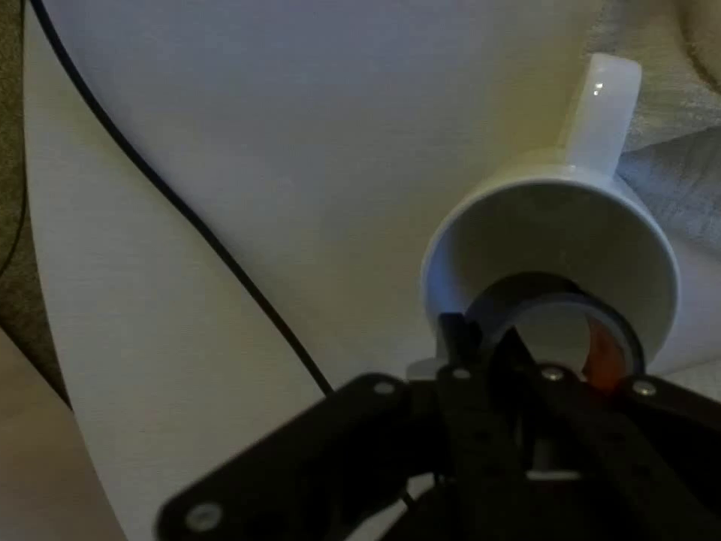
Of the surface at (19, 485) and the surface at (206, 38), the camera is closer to the surface at (206, 38).
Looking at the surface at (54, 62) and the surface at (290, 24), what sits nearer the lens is the surface at (290, 24).
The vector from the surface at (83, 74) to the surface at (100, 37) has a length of 1.0 inches.
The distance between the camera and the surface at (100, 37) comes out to 12.6 inches.
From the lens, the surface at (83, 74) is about 13.1 inches away.
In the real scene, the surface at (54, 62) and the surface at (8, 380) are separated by 56.2 inches, point to point.
